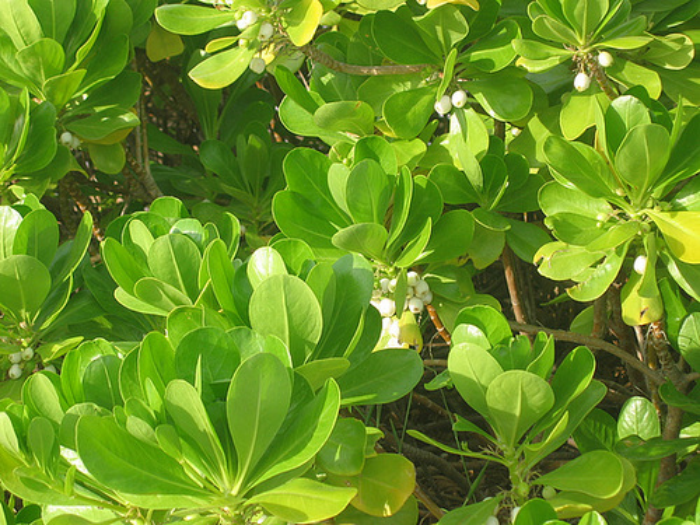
> Please tell me the depth of the green leaf at (256, 409) as seen from the camera.
A) 0.48 m
B) 0.96 m
B) 0.96 m
> I want to know how far the berry cluster at (389, 305) is from the camera.
A) 2.59 m
B) 1.26 m
B) 1.26 m
> Along the viewing direction, how far away is the rosette of leaves at (259, 296)?
A) 3.85 m
B) 1.03 m
C) 1.99 m
D) 7.45 m
B) 1.03 m
> the depth at the brown branch at (592, 346)?
A) 0.78 m
B) 1.39 m
B) 1.39 m
> Given 0.75 m, is point (475, 46) nearer the camera than that?
A) Yes
B) No
B) No
> Which of point (6, 11) and point (338, 314) is at the front, depth-wise?
A) point (6, 11)
B) point (338, 314)
B) point (338, 314)
> Determine the distance from the berry cluster at (389, 305) to the rosette of leaves at (259, 296).
A) 0.86 m
B) 0.26 m
C) 0.48 m
D) 0.14 m
B) 0.26 m
> Estimate the distance from the camera to point (555, 146).
A) 0.75 m
B) 1.23 m
B) 1.23 m
